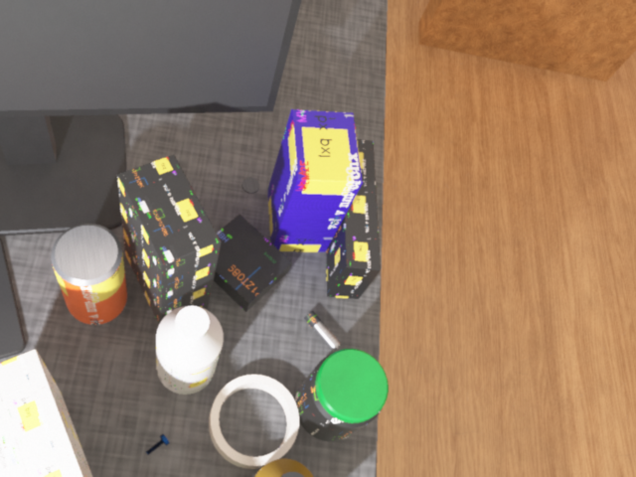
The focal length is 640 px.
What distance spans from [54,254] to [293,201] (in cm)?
24.4

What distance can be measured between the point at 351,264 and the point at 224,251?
0.492ft

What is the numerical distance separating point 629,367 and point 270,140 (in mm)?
1129

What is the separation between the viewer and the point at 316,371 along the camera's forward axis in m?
0.636

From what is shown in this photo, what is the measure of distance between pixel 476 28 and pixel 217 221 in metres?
1.283

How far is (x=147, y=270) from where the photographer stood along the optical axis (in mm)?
640

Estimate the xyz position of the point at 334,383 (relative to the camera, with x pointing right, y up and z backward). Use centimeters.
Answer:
(1.5, -13.8, -61.6)

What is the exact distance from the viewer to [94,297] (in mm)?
624

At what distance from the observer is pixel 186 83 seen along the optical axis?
0.662 m

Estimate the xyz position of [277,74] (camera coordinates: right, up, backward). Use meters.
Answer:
(-0.042, 0.173, -0.676)

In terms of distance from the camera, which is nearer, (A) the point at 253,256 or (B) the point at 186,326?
(B) the point at 186,326

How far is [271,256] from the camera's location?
0.749 meters

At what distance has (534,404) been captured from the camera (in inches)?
57.00

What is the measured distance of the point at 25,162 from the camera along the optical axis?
0.749 metres

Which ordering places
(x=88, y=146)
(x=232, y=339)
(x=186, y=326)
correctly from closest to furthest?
(x=186, y=326) < (x=232, y=339) < (x=88, y=146)

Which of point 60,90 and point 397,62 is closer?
point 60,90

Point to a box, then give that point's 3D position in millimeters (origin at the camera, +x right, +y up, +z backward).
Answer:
(167,237), at (-135, 1, -569)

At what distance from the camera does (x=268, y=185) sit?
32.51 inches

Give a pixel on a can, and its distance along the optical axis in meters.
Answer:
(90, 272), 0.597 meters
